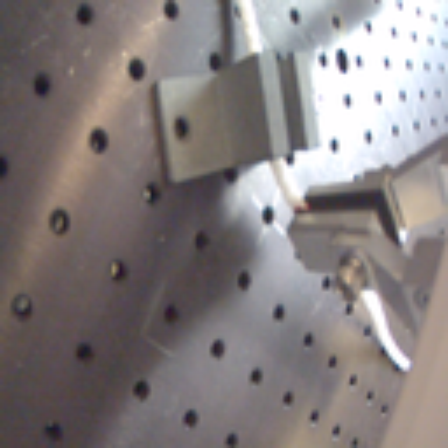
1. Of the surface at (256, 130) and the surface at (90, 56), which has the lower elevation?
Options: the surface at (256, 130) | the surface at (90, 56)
the surface at (90, 56)
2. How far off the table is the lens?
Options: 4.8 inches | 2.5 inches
4.8 inches
